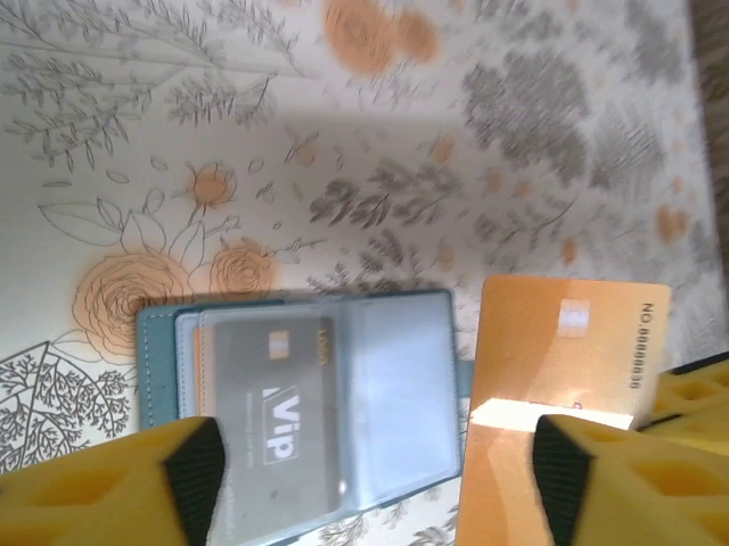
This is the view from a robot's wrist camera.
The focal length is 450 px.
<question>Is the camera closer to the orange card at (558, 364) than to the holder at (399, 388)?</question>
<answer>Yes.</answer>
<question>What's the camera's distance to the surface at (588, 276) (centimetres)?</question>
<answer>Roughly 34.4 centimetres.</answer>
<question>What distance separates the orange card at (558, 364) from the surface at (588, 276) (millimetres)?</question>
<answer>Roughly 256 millimetres in a straight line.</answer>
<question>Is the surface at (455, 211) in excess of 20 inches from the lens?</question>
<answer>No.</answer>
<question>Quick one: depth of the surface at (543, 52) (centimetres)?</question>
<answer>The surface at (543, 52) sits about 33.0 centimetres away.</answer>
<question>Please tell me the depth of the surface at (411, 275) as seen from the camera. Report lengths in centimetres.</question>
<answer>About 24.0 centimetres.</answer>
